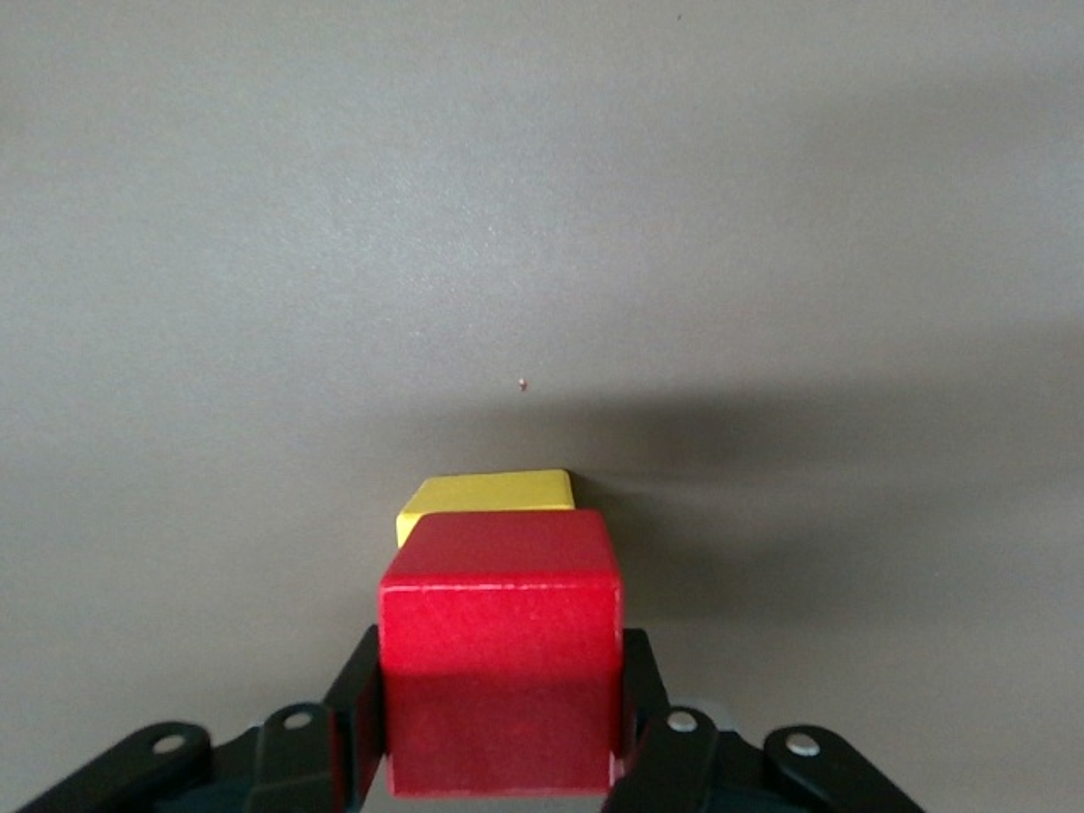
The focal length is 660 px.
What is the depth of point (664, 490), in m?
0.230
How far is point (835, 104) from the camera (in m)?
0.213
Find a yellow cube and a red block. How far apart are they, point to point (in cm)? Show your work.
Yellow cube: at (544, 490), depth: about 20.5 cm
Red block: at (502, 619), depth: about 13.4 cm
Gap in the image plane: about 2.0 cm
Depth gap = 20.5 - 13.4 = 7.1 cm
Straight-line distance = sqrt(gap in the image plane^2 + depth gap^2) = sqrt(2.0^2 + 7.1^2) = 7.4 cm
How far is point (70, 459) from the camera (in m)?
0.226
